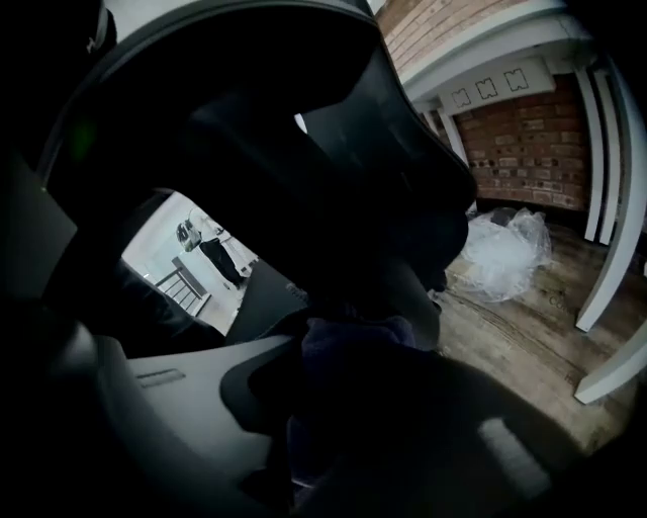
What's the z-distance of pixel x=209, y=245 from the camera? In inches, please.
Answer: 73.3 inches
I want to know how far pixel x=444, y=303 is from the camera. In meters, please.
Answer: 0.496 meters
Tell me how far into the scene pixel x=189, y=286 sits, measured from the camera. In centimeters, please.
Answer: 238.4 centimeters
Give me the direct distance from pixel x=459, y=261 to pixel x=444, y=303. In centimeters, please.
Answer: 24.0 centimeters
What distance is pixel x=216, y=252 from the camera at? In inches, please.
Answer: 75.9 inches
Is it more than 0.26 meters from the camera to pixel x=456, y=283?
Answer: Yep
